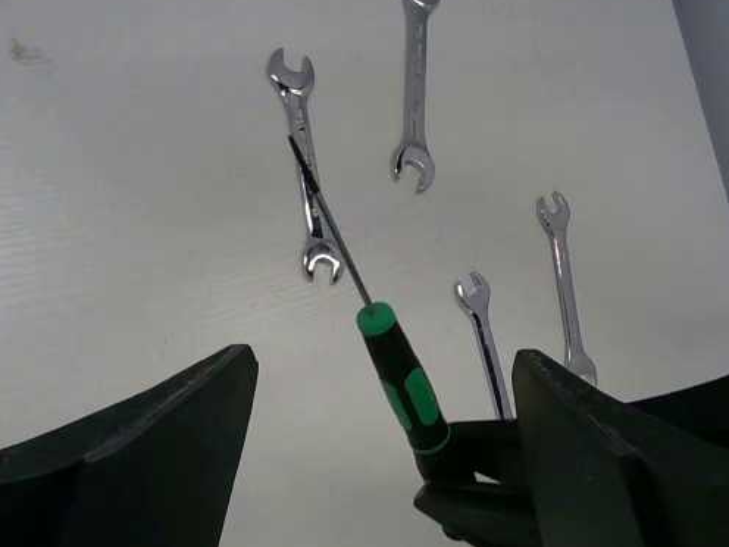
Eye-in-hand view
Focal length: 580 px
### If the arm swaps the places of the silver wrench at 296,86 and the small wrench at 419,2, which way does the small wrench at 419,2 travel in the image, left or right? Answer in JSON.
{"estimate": "left"}

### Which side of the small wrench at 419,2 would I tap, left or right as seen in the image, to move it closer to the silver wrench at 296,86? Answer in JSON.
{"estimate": "right"}

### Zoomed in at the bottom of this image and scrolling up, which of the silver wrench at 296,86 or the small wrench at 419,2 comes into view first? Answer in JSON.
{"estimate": "the silver wrench"}

